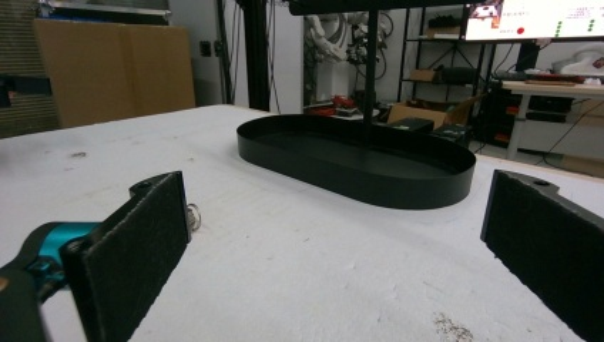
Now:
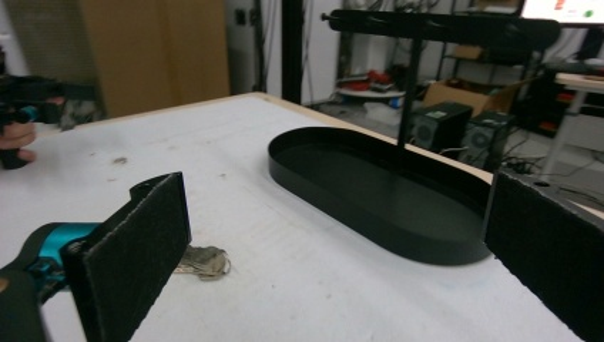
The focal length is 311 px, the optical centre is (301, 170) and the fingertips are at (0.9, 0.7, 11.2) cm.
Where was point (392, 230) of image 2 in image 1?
[366, 179]
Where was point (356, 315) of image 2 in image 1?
[337, 251]
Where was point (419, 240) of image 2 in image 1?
[393, 184]
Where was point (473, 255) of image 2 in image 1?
[448, 198]
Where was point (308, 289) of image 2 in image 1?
[285, 236]
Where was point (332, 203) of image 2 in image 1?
[305, 166]
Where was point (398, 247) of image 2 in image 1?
[373, 198]
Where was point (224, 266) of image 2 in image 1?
[193, 223]
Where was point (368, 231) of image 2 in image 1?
[343, 189]
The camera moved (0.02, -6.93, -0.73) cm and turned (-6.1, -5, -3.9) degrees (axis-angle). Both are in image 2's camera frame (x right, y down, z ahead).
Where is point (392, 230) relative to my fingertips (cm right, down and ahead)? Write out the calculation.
In image 1: (366, 179)
Lens distortion: small
Corrected for the turn = (366, 179) rotated by (6.1, 5, 3.9) degrees = (395, 151)
Disparity in y = 151 - 230 = -79 px
Pixels from centre = 151 - 170 = -19 px
Depth = (focal length × move down - pixels from centre × move ahead) / disparity = (311 × (-6.93) - (-19) × (-0.73)) / (-79) = (-2155.23 - 13.87) / (-79) = -2169.1 / (-79) = 27.5 cm
Right of the camera = (x - centre x) × depth / focal length = (392 - 301) × 27.5 / 311 = 8.0 cm
Down from the camera = (y - centre y) × depth / focal length = (230 - 170) × 27.5 / 311 = 5.3 cm
Offset = (right, down, depth) - fingertips = (8.0, 5.3, 27.5) - (0.9, 0.7, 11.2) = (7.1, 4.6, 16.3) cm
Would closing now pinch that exact spot? no
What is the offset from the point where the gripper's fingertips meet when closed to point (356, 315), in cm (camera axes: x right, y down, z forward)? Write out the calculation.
In image 1: (337, 251)
Lens distortion: small
Corrected for the turn = (337, 251) rotated by (6.1, 5, 3.9) degrees = (359, 220)
Disparity in y = 220 - 315 = -95 px
Pixels from centre = 220 - 170 = 50 px
Depth = (focal length × move down - pixels from centre × move ahead) / disparity = (311 × (-6.93) - 50 × (-0.73)) / (-95) = (-2155.23 - (-36.5)) / (-95) = -2118.73 / (-95) = 22.3 cm
Right of the camera = (x - centre x) × depth / focal length = (356 - 301) × 22.3 / 311 = 3.9 cm
Down from the camera = (y - centre y) × depth / focal length = (315 - 170) × 22.3 / 311 = 10.4 cm
Offset = (right, down, depth) - fingertips = (3.9, 10.4, 22.3) - (0.9, 0.7, 11.2) = (3.0, 9.7, 11.1) cm
Would closing now pinch that exact spot? no
